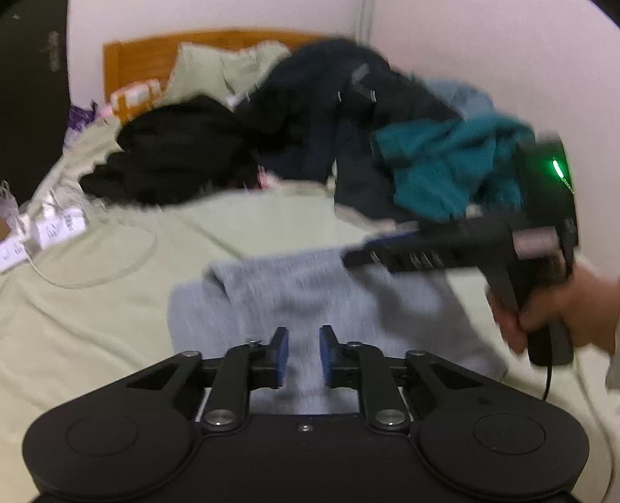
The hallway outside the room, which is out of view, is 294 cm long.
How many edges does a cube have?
A cube has 12 edges.

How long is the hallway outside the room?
The hallway is 294 cm long.

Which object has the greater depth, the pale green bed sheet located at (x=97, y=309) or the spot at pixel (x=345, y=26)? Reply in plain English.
I think the spot at pixel (x=345, y=26).

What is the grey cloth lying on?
The pale bed sheet

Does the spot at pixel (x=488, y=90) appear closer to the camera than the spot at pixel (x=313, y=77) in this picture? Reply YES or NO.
NO

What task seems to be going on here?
Someone seems to be using handheld grippers to handle or fold a grey piece of clothing.

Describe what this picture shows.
A black two-fingered gripper is in front of a bed with a crumpled grey cloth and piles of dark and teal clothes, while a hand on the right holds a black handheld device with a green light.

